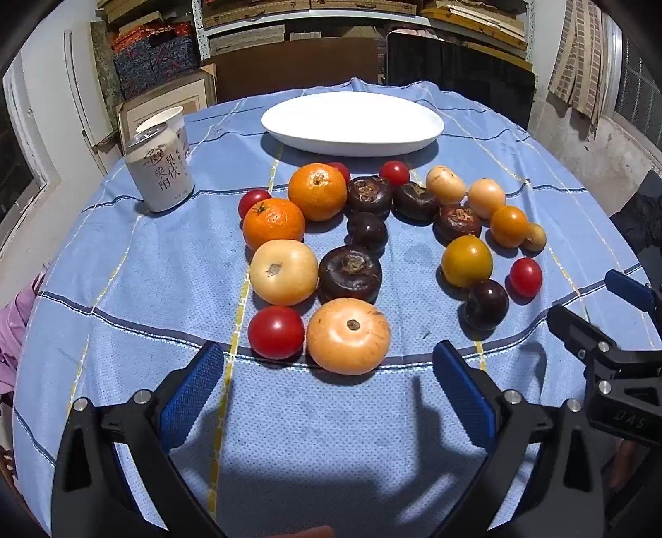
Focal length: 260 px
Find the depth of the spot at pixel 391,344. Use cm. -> Roughly 14.5 centimeters.
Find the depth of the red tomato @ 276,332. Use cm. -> Roughly 12.5 centimeters.
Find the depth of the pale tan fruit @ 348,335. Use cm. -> Roughly 12.1 centimeters.
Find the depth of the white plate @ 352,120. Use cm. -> Roughly 34.9 centimeters.
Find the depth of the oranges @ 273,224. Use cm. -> Roughly 16.6 centimeters.
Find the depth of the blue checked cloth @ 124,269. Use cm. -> Roughly 18.9 centimeters.
